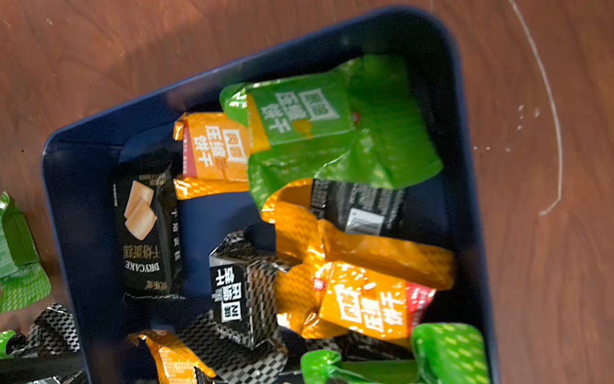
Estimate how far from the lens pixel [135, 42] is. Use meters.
0.204 m.

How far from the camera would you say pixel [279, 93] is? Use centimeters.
14.9 cm.

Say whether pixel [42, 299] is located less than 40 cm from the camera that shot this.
Yes.

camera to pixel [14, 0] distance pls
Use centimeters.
21.9 cm.

